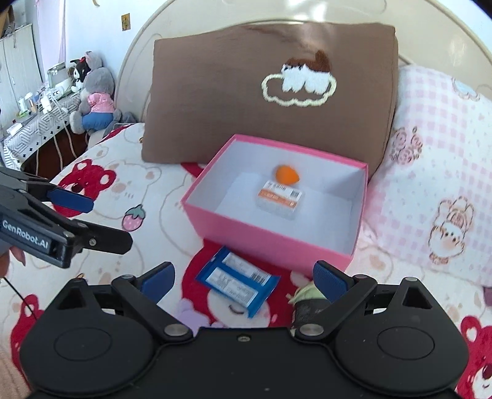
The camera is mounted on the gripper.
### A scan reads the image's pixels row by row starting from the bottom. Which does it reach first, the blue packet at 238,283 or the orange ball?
the blue packet

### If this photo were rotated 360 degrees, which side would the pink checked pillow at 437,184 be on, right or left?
right

